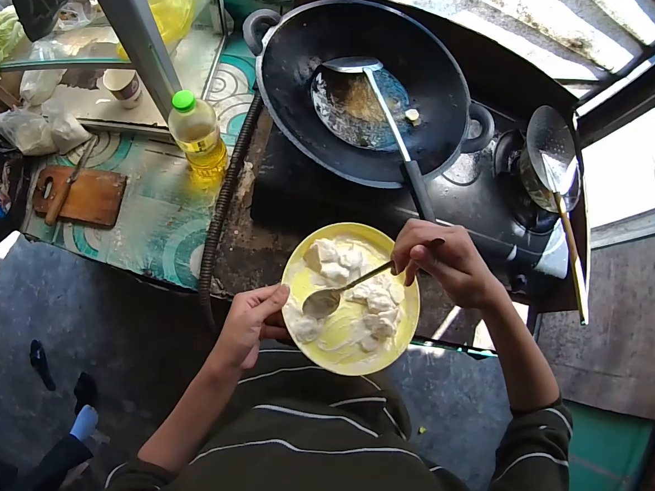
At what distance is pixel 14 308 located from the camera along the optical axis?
42.68 inches

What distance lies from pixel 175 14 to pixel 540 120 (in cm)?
67.6

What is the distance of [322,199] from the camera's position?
1.944ft

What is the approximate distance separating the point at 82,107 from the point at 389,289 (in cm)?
70.2

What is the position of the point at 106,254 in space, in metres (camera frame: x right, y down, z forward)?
(-0.426, 0.020, 0.566)

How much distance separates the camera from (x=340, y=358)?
0.390 m

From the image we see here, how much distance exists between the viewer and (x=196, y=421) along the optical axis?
1.049 ft

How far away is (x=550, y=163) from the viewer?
1.945 feet

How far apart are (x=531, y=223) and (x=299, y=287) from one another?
544 mm

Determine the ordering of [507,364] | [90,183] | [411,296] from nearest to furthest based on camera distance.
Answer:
[507,364]
[411,296]
[90,183]

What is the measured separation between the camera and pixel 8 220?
1.520ft

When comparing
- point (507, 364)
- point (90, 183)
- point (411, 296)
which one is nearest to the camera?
point (507, 364)

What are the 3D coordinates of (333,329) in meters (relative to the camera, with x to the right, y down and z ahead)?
(0.009, 0.099, 0.398)

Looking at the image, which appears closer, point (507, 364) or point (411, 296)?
point (507, 364)

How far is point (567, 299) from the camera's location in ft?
2.247

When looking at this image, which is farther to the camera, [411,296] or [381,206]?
[381,206]

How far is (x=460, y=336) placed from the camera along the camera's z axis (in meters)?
0.669

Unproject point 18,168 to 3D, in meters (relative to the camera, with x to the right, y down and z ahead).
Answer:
(-0.602, -0.154, 0.460)

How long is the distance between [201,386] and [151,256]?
356 mm

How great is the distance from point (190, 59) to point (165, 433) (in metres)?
0.693

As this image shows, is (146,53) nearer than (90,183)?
Yes

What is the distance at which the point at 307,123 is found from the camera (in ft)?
1.686

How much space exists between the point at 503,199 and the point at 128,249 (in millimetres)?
765
